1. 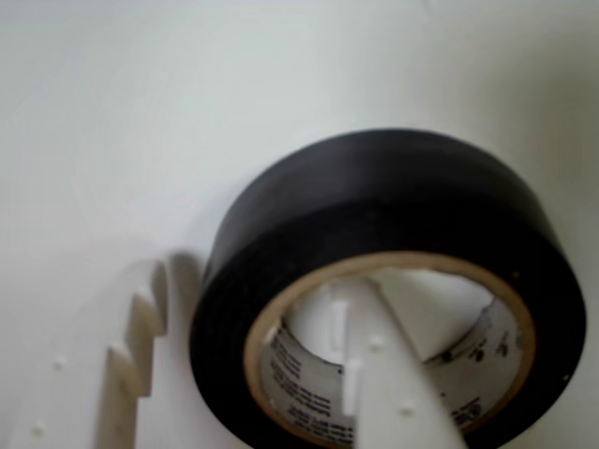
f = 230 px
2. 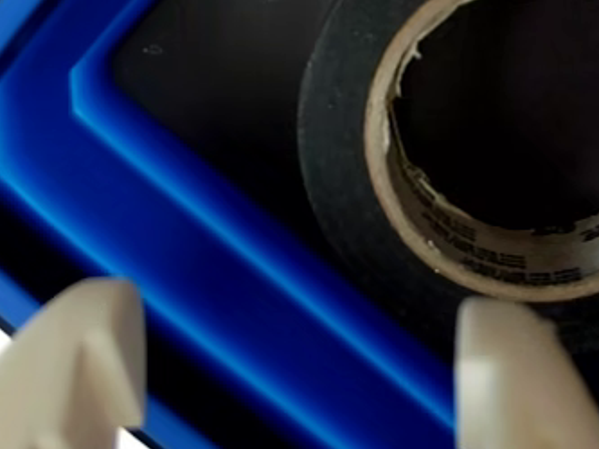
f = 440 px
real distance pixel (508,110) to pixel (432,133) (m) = 0.02
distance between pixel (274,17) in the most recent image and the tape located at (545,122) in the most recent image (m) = 0.09
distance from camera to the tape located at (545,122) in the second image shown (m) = 0.12
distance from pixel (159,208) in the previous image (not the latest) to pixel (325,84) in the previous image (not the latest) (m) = 0.09
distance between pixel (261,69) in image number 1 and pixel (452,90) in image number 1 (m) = 0.08
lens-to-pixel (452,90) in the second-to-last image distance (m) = 0.09
